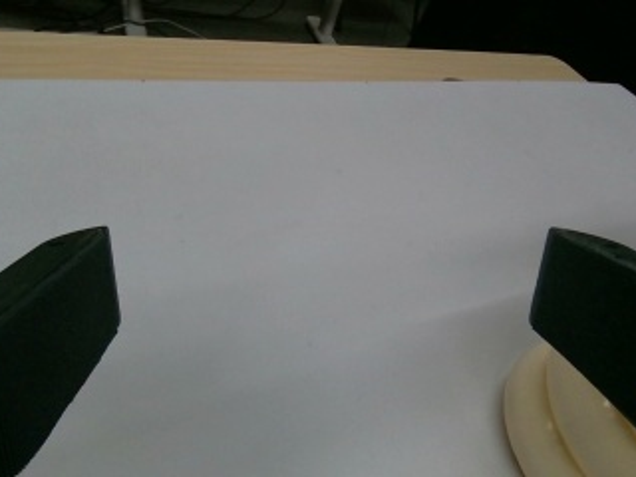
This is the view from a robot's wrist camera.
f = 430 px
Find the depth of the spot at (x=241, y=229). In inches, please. About 10.1 in.
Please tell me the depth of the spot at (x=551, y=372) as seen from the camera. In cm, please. About 20.4 cm.
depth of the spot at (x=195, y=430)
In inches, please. About 7.2 in.
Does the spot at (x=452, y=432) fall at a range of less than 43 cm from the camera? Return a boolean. True
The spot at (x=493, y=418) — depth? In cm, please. About 22.9 cm.
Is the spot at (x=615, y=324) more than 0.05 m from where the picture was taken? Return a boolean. True
